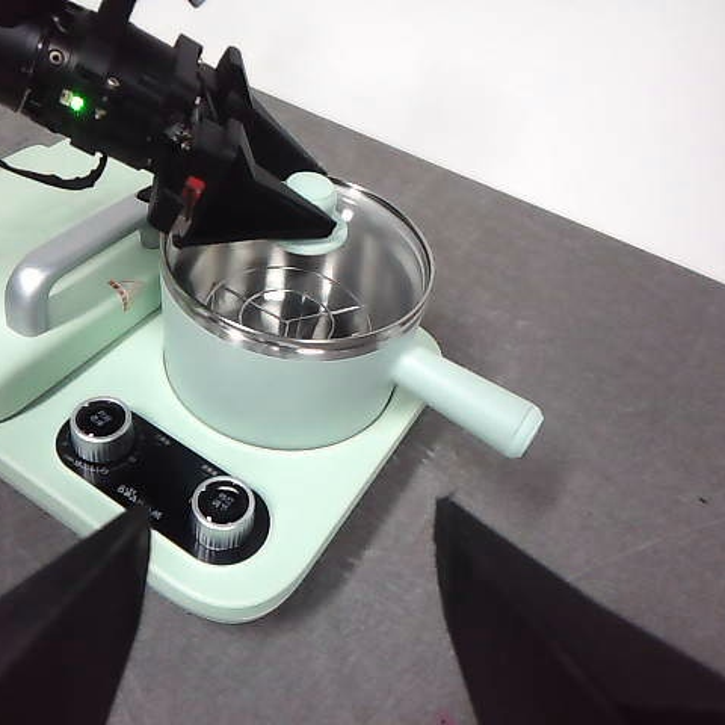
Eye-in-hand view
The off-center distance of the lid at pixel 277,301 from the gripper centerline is 1.0 centimeters left.
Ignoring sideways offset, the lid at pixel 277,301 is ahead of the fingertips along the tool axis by 32.9 centimeters.
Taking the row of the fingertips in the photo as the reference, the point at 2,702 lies below it.
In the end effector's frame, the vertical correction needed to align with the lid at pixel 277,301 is 5.4 centimeters down.
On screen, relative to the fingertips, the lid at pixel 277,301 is higher.
